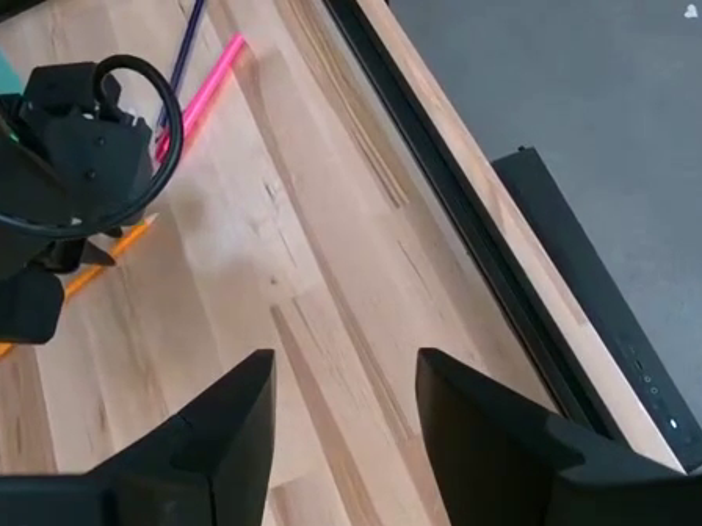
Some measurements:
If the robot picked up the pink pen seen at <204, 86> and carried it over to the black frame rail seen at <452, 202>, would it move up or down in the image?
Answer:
Down
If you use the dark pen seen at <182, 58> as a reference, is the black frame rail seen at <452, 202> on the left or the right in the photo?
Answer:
Right
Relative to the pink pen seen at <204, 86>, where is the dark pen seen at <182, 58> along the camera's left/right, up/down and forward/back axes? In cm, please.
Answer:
Left by 2.4 centimeters, up by 3.3 centimeters, forward by 2.1 centimeters
